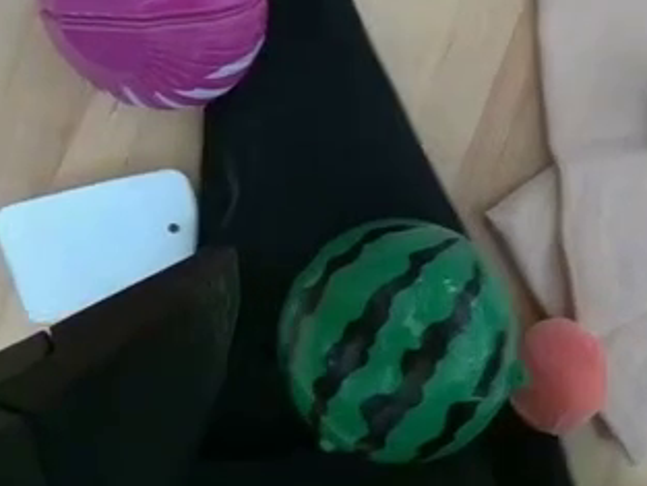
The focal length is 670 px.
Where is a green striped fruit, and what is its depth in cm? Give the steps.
Pixel: (395, 340)
Edge pixels: (362, 224), (434, 459)
Size in pixels = sqrt((434 - 362)**2 + (459 - 224)**2) = 246 px
Physical size ~ 6.0 cm
Depth = focal length * physical size / size in pixels = 670 * 6.0 / 246 = 16.3 cm
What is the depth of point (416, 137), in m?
0.209
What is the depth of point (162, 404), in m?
0.081
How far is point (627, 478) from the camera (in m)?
0.252
